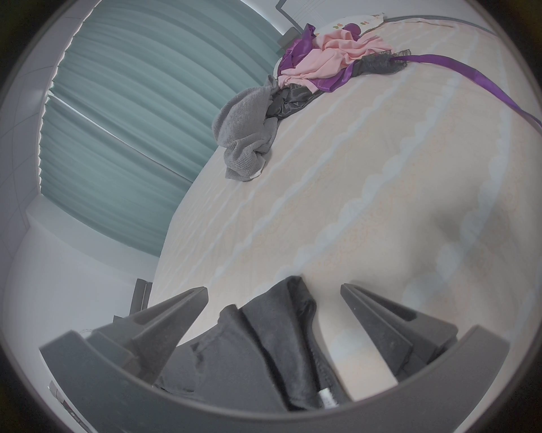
How far does the camera sit from the surface at column 182, row 190?
59.8in
Determine the additional camera distance of the surface at column 198, row 95 over the surface at column 264, row 123.
26.3in
the surface at column 259, row 144 or the surface at column 279, row 350 nearer to camera
the surface at column 279, row 350
Tell me the distance between the camera and the surface at column 142, row 284.
62.9in
Report the depth value at the surface at column 227, row 158.
10.2in
How far is it from the surface at column 182, row 190 over to the surface at column 259, row 144?
63.3in
